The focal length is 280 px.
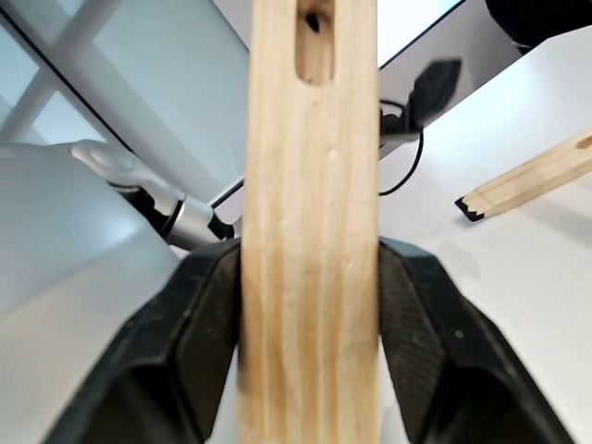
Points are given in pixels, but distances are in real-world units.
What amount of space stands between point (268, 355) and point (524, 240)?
0.927 feet

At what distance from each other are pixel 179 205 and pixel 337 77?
30.7cm

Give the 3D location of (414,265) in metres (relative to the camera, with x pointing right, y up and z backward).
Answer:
(0.028, -0.007, -0.068)

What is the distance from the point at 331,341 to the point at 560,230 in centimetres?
27.2

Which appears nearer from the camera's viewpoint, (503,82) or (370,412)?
(370,412)

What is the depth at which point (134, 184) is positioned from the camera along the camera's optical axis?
0.977 ft

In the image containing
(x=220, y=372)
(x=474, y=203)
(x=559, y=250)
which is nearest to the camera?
(x=220, y=372)

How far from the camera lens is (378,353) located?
7.9 cm

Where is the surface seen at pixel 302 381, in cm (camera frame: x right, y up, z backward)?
(0.1, -4.1, -7.9)

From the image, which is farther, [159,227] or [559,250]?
[159,227]

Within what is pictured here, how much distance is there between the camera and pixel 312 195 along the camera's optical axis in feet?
0.27

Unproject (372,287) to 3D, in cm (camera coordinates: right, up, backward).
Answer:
(2.0, -1.4, -7.8)

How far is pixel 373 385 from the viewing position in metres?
0.08

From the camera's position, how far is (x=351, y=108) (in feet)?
0.27

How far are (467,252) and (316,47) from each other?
0.28 meters

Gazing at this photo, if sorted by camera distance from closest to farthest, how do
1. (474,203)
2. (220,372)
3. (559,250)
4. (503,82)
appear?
(220,372) → (559,250) → (474,203) → (503,82)

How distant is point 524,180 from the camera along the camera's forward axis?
285 mm

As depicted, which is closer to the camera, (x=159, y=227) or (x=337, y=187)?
(x=337, y=187)

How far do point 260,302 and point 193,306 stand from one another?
0.079 ft

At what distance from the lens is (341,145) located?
0.08 meters

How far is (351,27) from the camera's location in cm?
8.4

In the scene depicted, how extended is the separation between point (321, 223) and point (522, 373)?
0.05 m

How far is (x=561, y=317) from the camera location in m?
0.18
